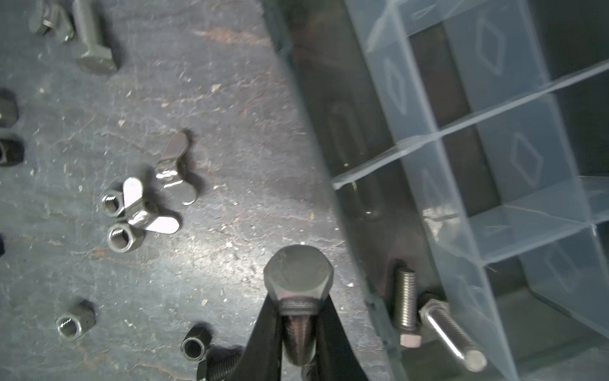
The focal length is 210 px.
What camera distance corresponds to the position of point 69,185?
7.54 inches

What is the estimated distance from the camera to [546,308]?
0.157 m

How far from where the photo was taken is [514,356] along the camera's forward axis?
13.7cm

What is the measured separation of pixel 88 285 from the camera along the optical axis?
196mm

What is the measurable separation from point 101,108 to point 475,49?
0.299 m

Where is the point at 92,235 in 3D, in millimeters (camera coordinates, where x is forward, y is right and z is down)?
(193, -188, 45)

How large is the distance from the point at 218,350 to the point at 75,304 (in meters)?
0.139

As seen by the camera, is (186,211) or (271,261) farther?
(186,211)

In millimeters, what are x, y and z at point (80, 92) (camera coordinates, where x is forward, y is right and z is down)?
(187, -192, -74)

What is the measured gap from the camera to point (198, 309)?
192 millimetres

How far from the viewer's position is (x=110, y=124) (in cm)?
18.7

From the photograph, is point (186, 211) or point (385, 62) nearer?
point (385, 62)

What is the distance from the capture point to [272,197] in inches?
7.21

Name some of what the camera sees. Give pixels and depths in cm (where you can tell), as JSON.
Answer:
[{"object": "containers", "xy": [330, 132], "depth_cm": 17.7}, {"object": "table", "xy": [230, 165], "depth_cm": 18.3}, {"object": "black hex-head screw", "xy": [298, 277]}]

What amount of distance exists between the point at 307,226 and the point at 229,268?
78 mm

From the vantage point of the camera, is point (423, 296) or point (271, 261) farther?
point (423, 296)

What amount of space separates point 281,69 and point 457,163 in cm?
16.1

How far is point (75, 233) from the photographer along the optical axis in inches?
7.62
